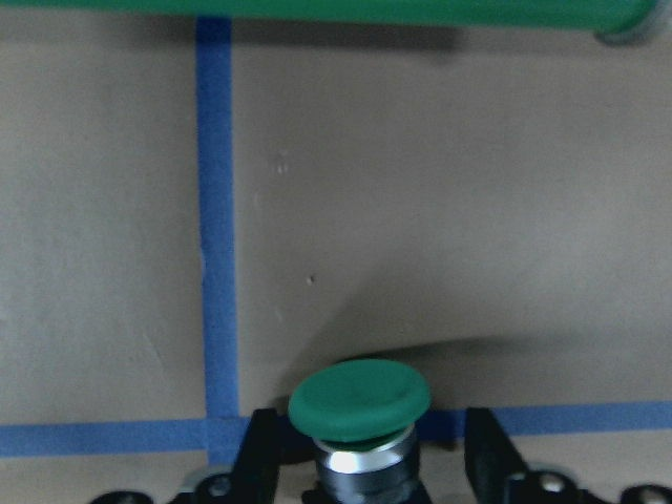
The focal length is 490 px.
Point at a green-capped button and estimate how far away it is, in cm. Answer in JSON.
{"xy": [355, 401], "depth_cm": 13.0}
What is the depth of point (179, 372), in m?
0.149
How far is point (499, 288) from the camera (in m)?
0.158
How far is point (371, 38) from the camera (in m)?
0.143
